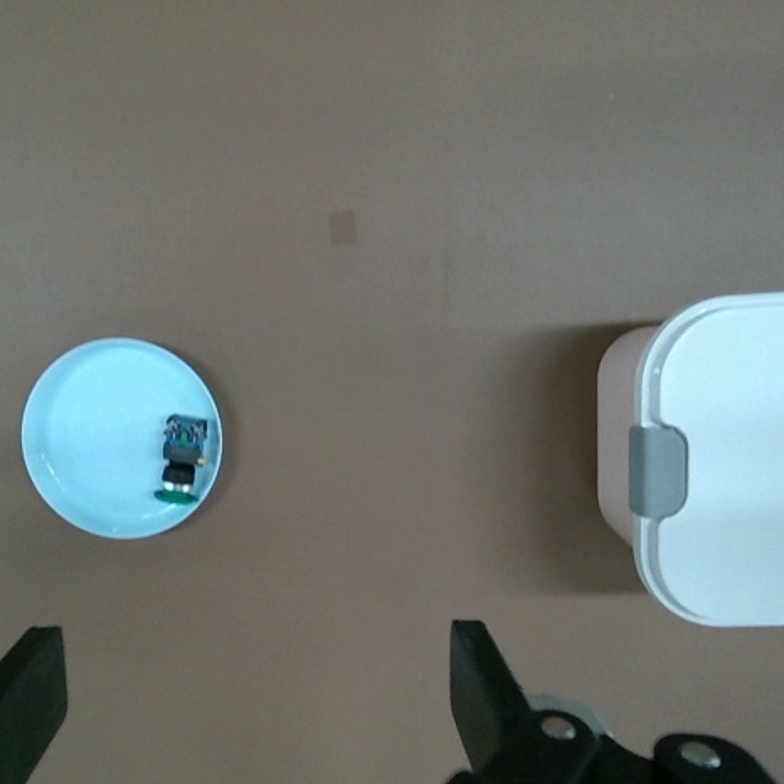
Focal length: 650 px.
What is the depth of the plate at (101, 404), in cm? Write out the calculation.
Actual size ≈ 18.3 cm
Edge pixels: (22, 438), (221, 438)
Size in the image = 221 - 22 = 199 px
Distance = focal length * actual size / size in the image = 650 * 18.3 / 199 = 59.8 cm
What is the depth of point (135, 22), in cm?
57.5
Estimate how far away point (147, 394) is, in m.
0.604
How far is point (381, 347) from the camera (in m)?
0.599
